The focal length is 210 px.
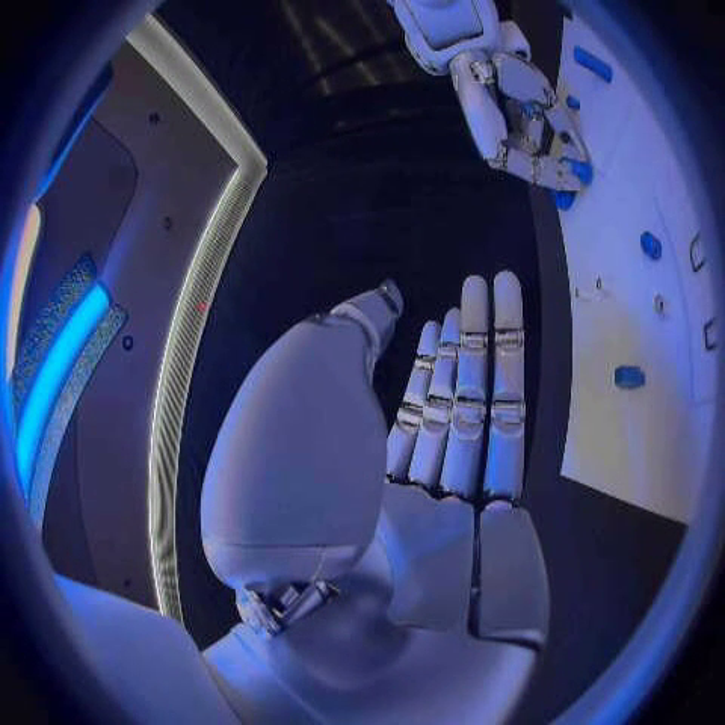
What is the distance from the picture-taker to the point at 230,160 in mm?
967

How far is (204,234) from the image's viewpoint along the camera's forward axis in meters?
0.904

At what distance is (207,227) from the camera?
917mm

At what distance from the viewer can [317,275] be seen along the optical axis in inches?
26.96

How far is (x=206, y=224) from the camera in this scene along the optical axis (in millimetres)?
911

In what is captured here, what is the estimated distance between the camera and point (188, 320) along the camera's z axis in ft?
2.814

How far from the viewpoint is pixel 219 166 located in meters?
0.928
